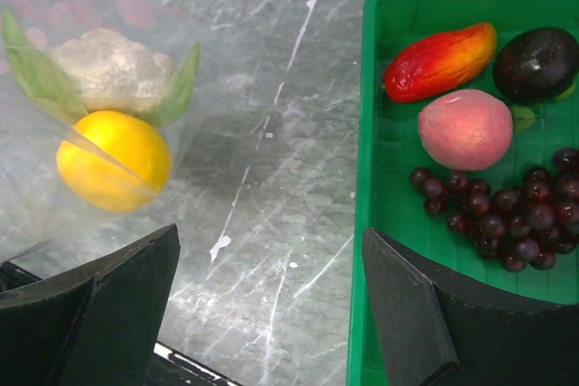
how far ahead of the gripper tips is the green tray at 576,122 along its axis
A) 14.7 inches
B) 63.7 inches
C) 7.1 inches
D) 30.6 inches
C) 7.1 inches
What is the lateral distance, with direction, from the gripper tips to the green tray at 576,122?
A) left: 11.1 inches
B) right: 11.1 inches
B) right: 11.1 inches
